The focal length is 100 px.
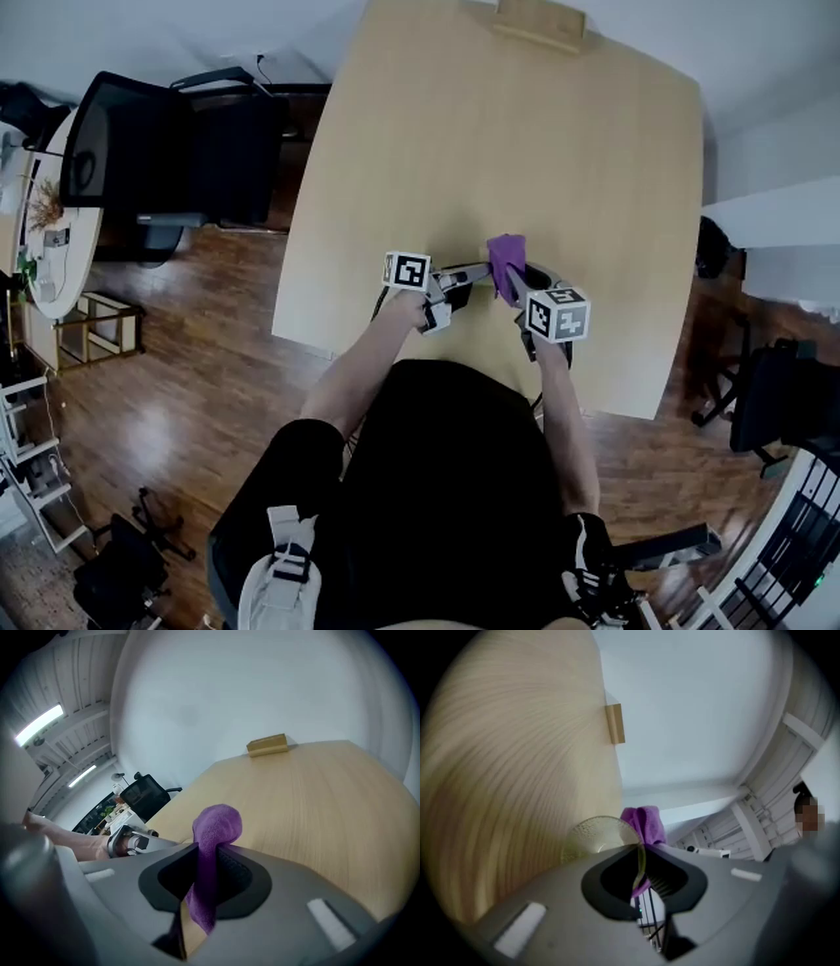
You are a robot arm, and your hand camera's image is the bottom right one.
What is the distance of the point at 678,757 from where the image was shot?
0.831 m

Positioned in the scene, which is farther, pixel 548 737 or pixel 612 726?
pixel 612 726

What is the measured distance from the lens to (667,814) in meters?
1.158

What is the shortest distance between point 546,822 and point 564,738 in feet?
0.352

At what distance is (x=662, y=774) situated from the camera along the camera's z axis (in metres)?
0.971

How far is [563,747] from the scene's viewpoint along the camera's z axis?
10.3 centimetres

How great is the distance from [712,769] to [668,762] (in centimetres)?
61.0

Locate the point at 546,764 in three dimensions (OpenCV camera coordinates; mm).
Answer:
(-86, -32, 77)

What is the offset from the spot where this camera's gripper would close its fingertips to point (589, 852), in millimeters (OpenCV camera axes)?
(-69, 22, 8)

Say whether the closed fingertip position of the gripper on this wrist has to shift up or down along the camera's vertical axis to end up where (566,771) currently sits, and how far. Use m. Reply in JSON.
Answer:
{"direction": "up", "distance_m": 0.086}

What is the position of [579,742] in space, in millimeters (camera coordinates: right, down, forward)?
(-96, -96, 149)

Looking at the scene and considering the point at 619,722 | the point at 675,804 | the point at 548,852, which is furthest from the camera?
the point at 675,804

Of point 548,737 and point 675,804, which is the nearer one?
point 548,737

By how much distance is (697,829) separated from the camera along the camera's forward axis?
275.1 cm

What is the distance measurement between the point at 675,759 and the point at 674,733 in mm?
258

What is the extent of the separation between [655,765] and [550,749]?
884 mm

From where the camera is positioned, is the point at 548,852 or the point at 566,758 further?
the point at 566,758

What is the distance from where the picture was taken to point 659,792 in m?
1.191

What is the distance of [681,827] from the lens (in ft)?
8.278

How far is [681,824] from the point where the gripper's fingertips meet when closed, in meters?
2.627

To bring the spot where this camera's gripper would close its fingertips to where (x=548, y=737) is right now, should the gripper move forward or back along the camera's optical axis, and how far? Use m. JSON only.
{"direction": "back", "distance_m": 0.033}

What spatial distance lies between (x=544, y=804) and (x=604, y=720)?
460 mm

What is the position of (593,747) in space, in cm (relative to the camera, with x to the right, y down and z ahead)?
(-10.1, -12.4, 22.3)

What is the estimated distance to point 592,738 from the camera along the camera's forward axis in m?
0.221

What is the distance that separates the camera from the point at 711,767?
3.103 ft

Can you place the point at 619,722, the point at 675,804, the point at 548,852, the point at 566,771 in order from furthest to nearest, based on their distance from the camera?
the point at 675,804
the point at 619,722
the point at 566,771
the point at 548,852

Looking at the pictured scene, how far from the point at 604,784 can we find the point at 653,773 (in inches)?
29.24
